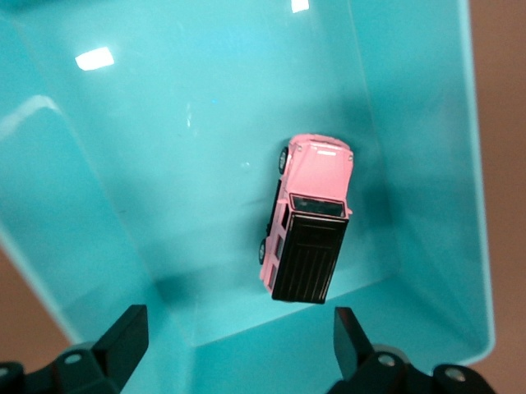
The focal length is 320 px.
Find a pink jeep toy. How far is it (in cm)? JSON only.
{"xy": [309, 219], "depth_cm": 22.2}
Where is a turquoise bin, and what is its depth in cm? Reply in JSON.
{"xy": [141, 143], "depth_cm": 23.3}
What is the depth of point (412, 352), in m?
0.229
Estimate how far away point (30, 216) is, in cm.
16.4
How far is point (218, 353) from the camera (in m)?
0.288
